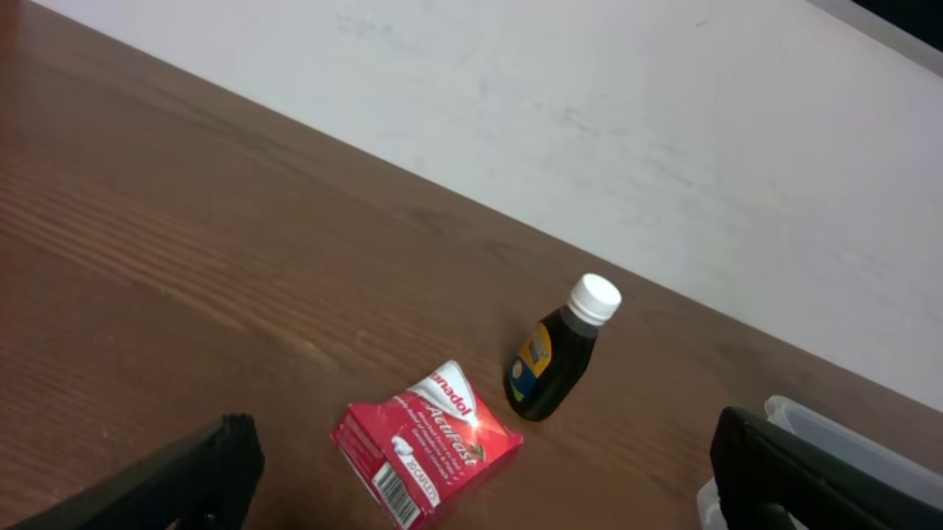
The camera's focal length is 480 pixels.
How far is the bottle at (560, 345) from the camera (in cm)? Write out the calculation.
True size ≈ 4.1 cm
Edge pixels: (537, 328), (587, 365)
Apparent size = √((587 - 537)² + (365 - 328)²) = 62 px
Depth = focal length · true size / apparent size = 480 · 4.1 / 62 = 31.7 cm
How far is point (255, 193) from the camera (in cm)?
43.2
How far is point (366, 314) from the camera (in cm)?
36.6
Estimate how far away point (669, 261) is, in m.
0.634
